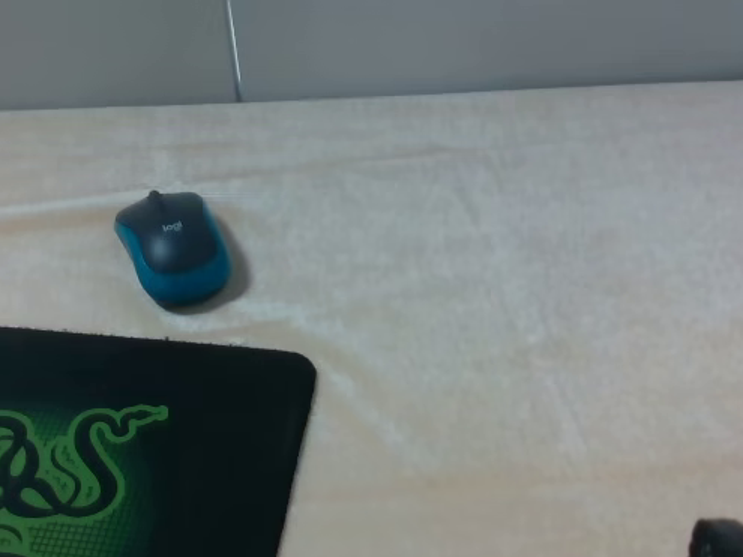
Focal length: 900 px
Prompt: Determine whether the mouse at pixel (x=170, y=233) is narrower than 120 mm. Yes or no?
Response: yes

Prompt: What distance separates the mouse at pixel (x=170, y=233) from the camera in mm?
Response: 511 mm

